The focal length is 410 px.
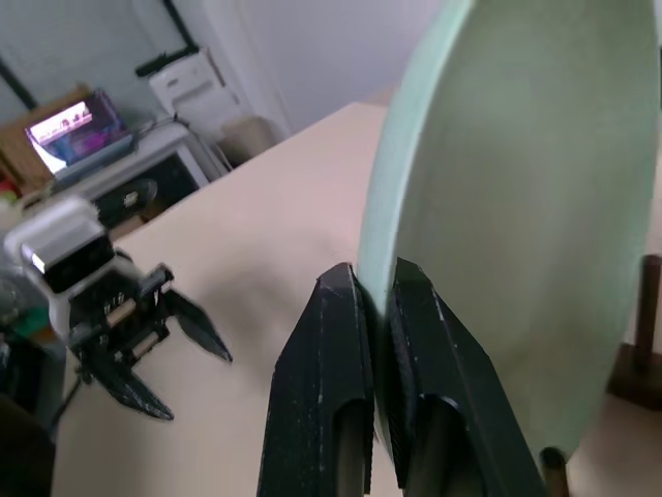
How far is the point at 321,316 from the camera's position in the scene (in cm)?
7.0

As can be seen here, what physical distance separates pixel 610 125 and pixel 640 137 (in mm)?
17

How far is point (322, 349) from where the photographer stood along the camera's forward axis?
2.55 inches

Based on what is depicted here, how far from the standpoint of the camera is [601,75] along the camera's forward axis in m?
0.149

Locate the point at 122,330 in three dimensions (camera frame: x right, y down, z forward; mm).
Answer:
(-131, 53, 262)

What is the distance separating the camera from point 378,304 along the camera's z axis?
0.074 meters

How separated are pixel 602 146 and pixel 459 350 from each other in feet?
0.498

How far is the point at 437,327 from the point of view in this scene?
0.067 m

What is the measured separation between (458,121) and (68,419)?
0.455 metres

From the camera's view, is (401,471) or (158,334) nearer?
(401,471)

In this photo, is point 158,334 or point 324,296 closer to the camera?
point 324,296

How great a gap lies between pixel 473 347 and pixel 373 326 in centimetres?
1.8

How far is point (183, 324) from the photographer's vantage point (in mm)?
266

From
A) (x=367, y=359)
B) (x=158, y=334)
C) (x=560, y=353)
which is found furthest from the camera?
(x=158, y=334)

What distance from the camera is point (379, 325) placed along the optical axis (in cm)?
7.4

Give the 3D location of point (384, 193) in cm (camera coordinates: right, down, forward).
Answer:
(1.0, -1.0, 7.3)

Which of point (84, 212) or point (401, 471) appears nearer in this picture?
point (401, 471)

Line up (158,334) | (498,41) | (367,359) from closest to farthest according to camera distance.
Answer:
(367,359) < (498,41) < (158,334)

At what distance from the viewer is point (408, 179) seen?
70 mm

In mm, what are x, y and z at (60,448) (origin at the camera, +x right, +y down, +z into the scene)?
(-244, 185, 372)

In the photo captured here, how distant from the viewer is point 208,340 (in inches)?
9.84

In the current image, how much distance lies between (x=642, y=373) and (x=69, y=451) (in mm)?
442

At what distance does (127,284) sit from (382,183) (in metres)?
0.232
